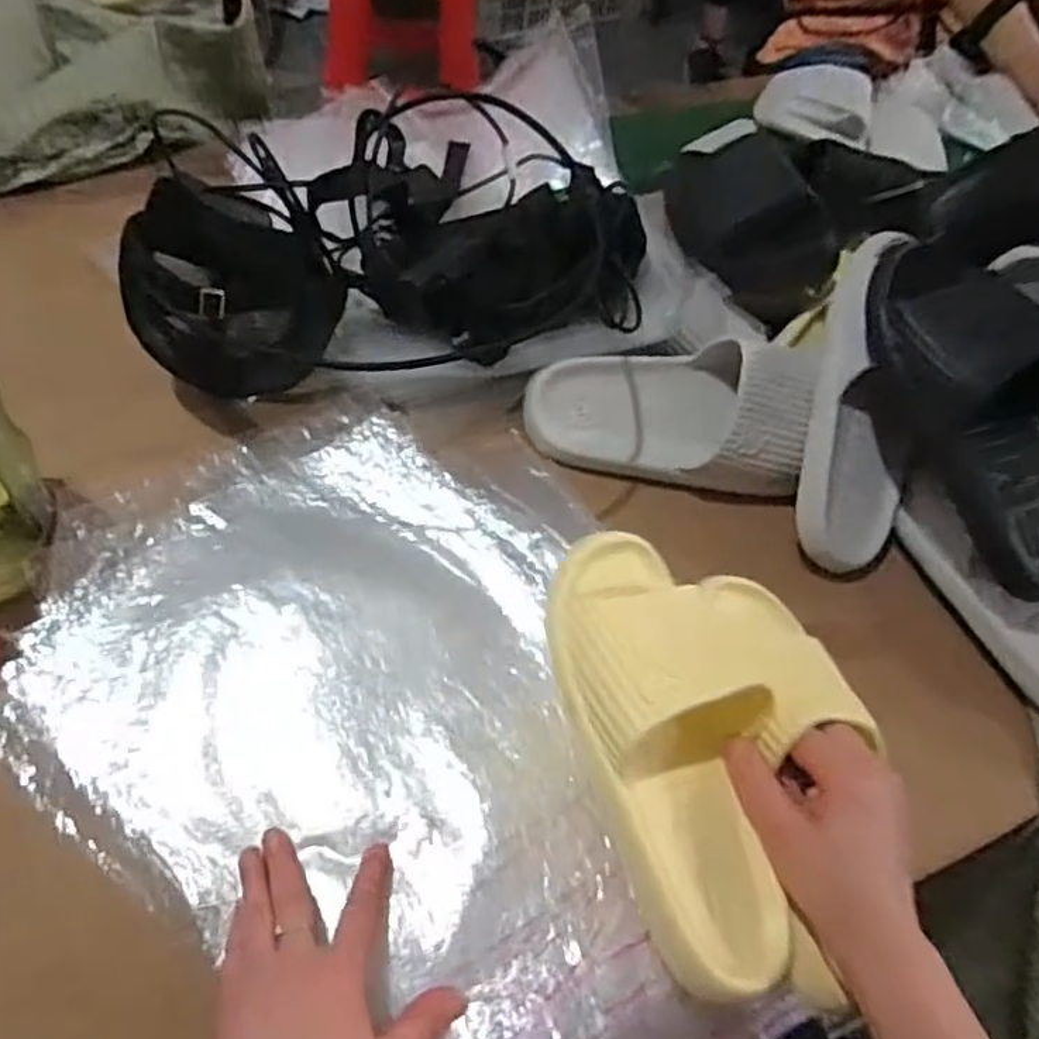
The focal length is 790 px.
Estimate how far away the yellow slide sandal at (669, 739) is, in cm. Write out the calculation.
Endpoints: (600, 532), (767, 995)
Actual span ~ 27.2 cm
Apparent span = sqrt((767 - 600)**2 + (995 - 532)**2) = 492 px
Distance from the camera = focal length * actual span / apparent span = 790 * 27.2 / 492 = 43.7 cm
